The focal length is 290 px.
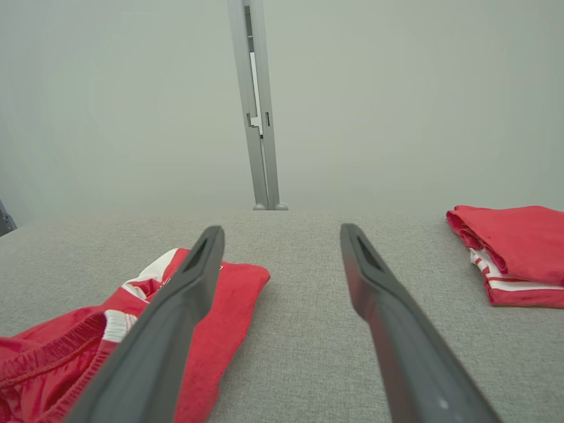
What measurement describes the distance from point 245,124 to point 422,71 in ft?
1.451

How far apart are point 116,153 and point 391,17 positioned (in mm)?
829

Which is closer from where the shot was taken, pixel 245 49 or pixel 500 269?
pixel 500 269

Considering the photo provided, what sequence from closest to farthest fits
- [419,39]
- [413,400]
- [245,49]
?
[413,400]
[419,39]
[245,49]

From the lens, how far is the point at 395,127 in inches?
28.60

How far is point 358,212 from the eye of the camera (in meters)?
0.494

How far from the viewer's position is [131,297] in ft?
0.723

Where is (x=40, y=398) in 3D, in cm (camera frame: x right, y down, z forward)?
(-15.5, 12.0, 17.3)

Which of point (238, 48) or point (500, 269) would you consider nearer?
point (500, 269)

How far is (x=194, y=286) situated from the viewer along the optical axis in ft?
0.266

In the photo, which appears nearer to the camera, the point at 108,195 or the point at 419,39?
the point at 419,39

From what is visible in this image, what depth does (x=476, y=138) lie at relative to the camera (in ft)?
2.328

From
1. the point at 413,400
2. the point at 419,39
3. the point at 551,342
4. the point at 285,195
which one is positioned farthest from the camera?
the point at 285,195

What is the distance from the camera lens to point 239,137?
80.1 centimetres

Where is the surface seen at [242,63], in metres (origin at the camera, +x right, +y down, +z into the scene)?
(-0.097, -0.368, 0.717)

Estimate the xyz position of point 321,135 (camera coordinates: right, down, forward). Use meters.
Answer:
(0.102, -0.198, 0.764)

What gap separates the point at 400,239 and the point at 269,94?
0.517m

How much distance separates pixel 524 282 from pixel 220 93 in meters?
0.724

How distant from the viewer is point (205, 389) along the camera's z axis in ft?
0.649

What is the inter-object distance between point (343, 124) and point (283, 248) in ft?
1.542

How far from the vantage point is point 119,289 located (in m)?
0.230

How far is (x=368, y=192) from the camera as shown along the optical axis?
2.661 ft

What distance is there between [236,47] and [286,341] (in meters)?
0.691
